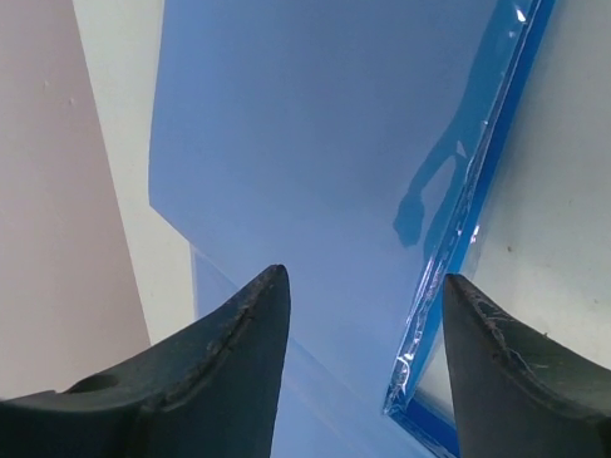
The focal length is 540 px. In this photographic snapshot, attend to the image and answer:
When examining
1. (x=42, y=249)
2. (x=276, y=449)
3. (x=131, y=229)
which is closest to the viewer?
(x=276, y=449)

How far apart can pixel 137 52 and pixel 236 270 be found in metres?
0.129

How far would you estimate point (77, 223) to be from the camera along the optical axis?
1.417ft

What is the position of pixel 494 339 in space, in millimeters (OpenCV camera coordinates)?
(33, 19, 92)

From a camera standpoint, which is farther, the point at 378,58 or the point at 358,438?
the point at 358,438

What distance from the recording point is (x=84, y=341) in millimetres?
452

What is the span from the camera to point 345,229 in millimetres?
192

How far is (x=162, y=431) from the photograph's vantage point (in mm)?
63

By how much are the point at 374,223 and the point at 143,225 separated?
0.207 metres

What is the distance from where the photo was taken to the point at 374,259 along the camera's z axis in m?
0.185

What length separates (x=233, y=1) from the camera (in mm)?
206

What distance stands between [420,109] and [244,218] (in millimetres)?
105

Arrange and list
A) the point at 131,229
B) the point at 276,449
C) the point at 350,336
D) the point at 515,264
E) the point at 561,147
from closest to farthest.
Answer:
the point at 561,147 < the point at 515,264 < the point at 350,336 < the point at 276,449 < the point at 131,229

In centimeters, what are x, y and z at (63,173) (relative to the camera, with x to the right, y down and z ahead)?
(-17.7, -4.1, 41.9)

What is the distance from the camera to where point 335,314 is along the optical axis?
0.208 metres

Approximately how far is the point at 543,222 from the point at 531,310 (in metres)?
0.029

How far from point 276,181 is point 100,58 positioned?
0.170 metres

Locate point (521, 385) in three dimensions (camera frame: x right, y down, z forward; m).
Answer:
(0.030, 0.022, 0.071)

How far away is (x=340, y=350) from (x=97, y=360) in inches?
12.38

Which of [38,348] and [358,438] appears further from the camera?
[38,348]

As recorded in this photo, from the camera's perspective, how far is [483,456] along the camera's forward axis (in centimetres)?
9.3

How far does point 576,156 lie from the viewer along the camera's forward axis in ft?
0.437

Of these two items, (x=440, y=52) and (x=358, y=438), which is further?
(x=358, y=438)
